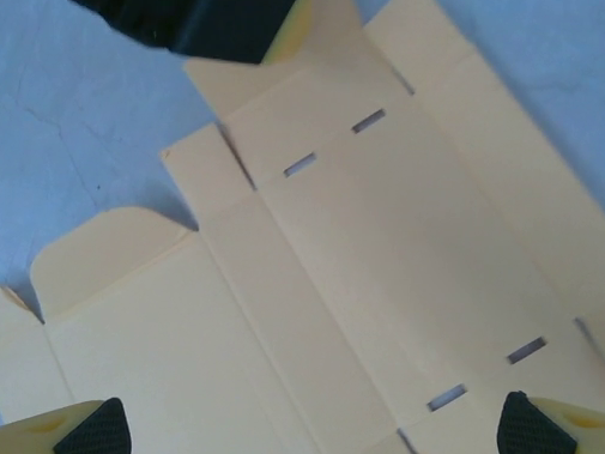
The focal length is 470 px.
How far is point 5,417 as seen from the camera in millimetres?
250

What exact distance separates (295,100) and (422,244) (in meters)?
0.112

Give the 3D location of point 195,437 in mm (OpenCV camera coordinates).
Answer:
(-55, 109, 238)

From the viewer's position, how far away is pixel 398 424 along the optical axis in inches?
9.06

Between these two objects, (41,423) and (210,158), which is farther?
(210,158)

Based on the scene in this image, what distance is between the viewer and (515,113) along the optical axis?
0.868ft

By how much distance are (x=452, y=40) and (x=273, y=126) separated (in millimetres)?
117

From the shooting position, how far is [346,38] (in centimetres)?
28.7

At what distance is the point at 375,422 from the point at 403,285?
71 millimetres

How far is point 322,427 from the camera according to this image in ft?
0.766

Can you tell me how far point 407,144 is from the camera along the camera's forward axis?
266 mm

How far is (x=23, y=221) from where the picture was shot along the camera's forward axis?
278 mm

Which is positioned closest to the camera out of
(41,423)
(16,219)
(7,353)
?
(41,423)

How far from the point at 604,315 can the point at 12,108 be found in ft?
1.188

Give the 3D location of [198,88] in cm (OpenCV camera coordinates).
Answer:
(-6.3, -8.4, 28.9)

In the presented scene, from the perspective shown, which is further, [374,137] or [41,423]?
[374,137]

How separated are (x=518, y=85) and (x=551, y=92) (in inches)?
0.73

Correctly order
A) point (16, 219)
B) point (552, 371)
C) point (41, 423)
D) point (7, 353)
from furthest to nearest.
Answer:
point (16, 219), point (7, 353), point (552, 371), point (41, 423)

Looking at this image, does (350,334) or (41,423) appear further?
(350,334)

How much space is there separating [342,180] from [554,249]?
0.118 m

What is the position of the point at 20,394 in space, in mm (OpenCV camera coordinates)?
(-154, 92, 252)

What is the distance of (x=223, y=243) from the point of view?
0.263m

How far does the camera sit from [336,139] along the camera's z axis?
0.891 ft
